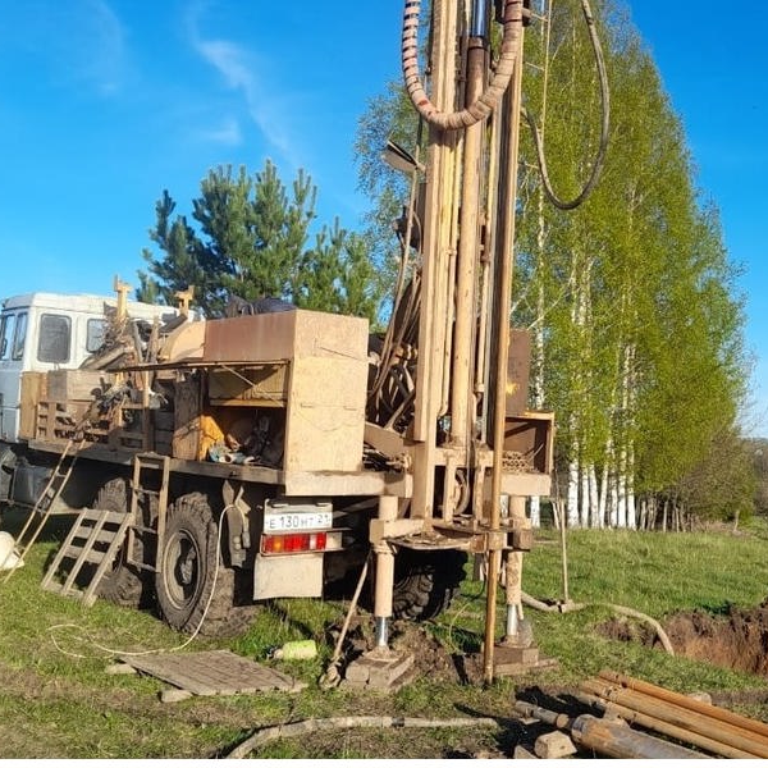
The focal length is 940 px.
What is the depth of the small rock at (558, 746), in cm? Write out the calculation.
Opposite edges: (532, 750), (577, 747)
Real span ≈ 20.5 cm
Apparent span = √((577 − 532)² + (750 − 747)²) = 45 px
Depth = focal length × real span / apparent span = 940 × 20.5 / 45 = 428.2 cm
